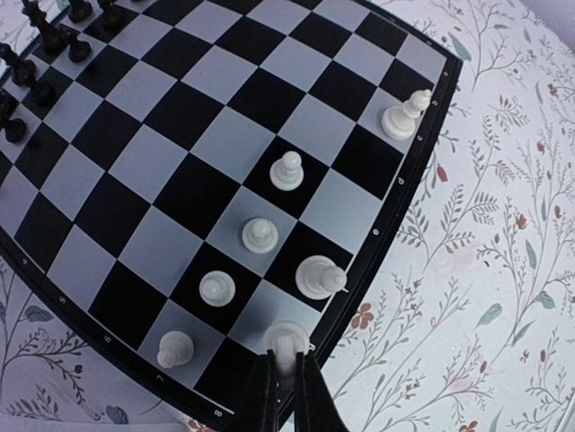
Q: How far away does the spot at pixel (148, 175) sit from the point where this was shot? Use cm. No need to be exact. Number only.
A: 14
Q: Let me know the depth of the spot at pixel (412, 357). Use cm. No need to be exact. Number only.
A: 15
Q: From the camera, how far is the spot at pixel (291, 275)? Use cm. No need to be exact. Number only.
A: 14
